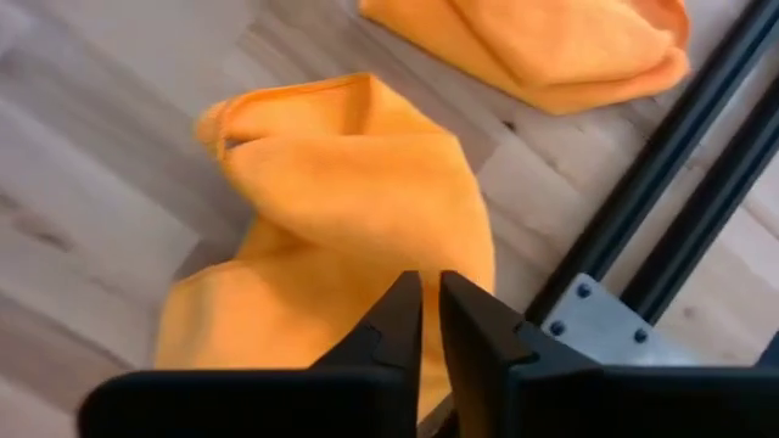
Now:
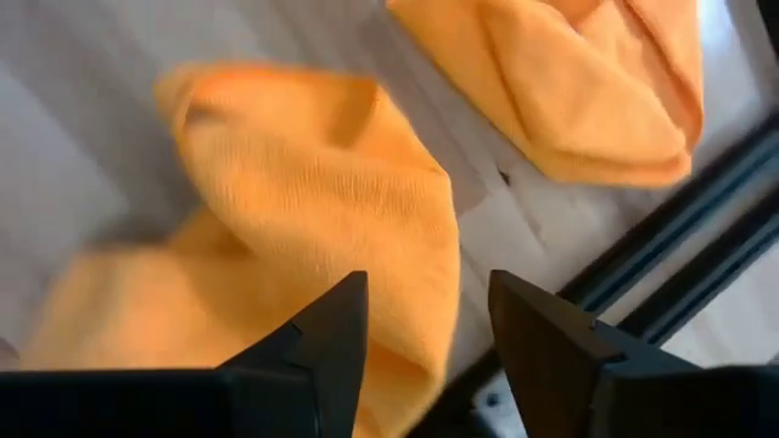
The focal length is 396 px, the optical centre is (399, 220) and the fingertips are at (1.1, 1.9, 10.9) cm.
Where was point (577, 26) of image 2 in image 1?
out of view
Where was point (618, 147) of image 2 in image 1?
[605, 64]
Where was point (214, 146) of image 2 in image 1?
[254, 162]
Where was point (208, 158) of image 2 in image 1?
[252, 173]
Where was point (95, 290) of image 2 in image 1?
[193, 308]
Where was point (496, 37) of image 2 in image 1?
[458, 1]
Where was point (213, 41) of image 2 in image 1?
[230, 81]
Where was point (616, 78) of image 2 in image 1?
[582, 0]
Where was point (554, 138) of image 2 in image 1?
[540, 74]
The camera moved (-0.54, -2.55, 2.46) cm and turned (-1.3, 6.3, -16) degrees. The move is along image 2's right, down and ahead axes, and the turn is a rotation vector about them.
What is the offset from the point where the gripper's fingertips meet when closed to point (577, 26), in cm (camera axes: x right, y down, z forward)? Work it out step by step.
In image 1: out of view, so can't triangulate
Estimated depth ≈ 21.9 cm
Right of the camera ≈ 10.0 cm
Down from the camera ≈ -10.9 cm
From the fingertips = (right, down, depth) - fingertips = (10.0, -10.9, 21.9) - (1.1, 1.9, 10.9) = (8.9, -12.8, 11.0) cm
If I closed now, would that point be between the fingertips? no
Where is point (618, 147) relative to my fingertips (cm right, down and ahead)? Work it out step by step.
In image 1: (605, 64)
Lens distortion: small
Without the rotation = (605, 64) rotated by (1.3, -6.3, 16) degrees = (588, 117)
Parallax in x = 588 - 618 = -30 px
Pixels from centre = 588 - 399 = 189 px
Depth = (focal length * move right - pixels from centre * move ahead) / parallax = (396 * (-0.54) - 189 * 2.46) / (-30) = (-213.84 - 464.94) / (-30) = -678.78 / (-30) = 22.6 cm
Right of the camera = (x - centre x) * depth / focal length = (618 - 399) * 22.6 / 396 = 12.5 cm
Down from the camera = (y - centre y) * depth / focal length = (147 - 220) * 22.6 / 396 = -4.2 cm
From the fingertips = (right, down, depth) - fingertips = (12.5, -4.2, 22.6) - (1.1, 1.9, 10.9) = (11.4, -6.1, 11.7) cm
If I closed now, would that point be between the fingertips? no
